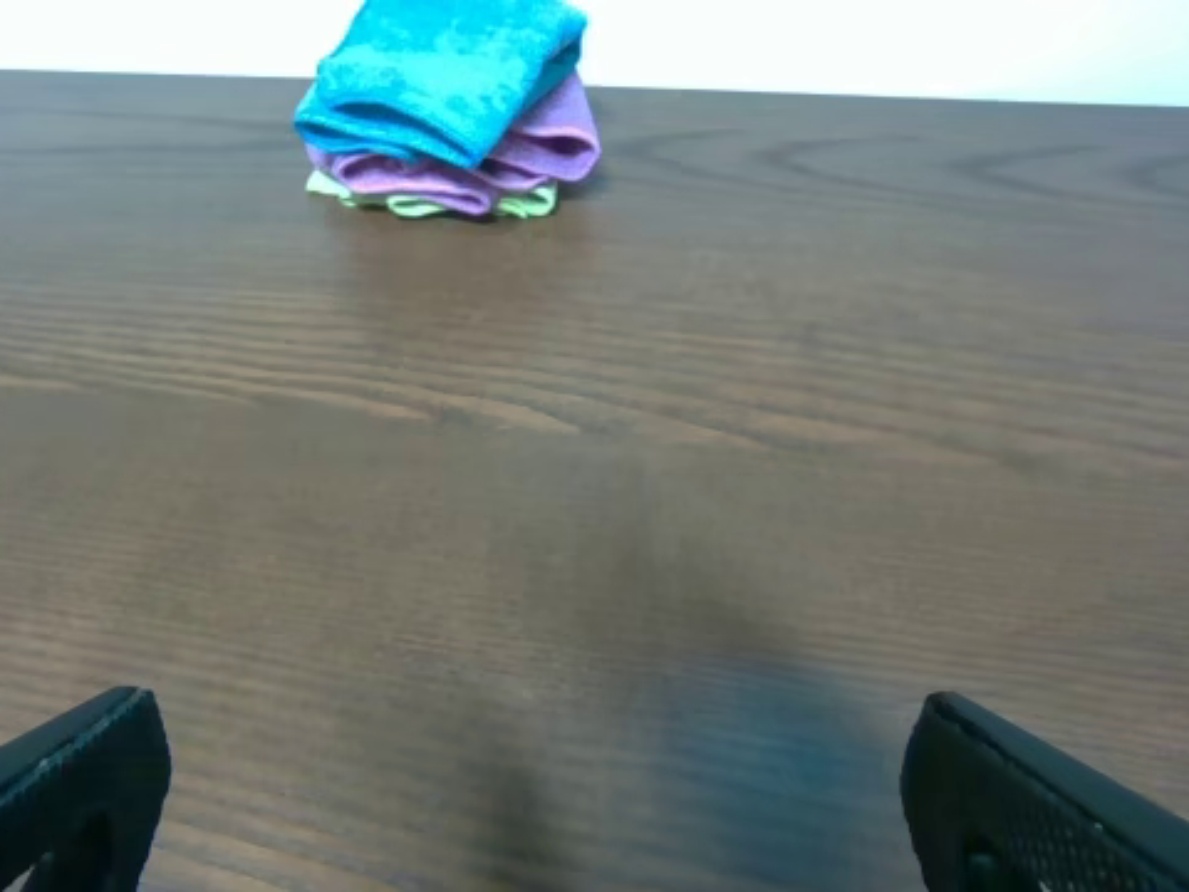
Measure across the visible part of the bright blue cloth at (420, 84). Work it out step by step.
Real span ≈ 12.3 cm
Opposite edges: (313, 84), (556, 84)
Span in pixels = 556 - 313 = 243 px
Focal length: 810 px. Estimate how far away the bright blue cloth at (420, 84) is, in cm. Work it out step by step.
Distance = focal length * real span / span in pixels = 810 * 12.3 / 243 = 41.0 cm
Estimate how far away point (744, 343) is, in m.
0.36
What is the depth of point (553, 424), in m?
0.33
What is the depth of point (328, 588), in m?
0.27
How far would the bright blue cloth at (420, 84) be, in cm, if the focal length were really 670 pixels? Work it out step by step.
Distance = focal length * real span / span in pixels = 670 * 12.3 / 243 = 33.9 cm
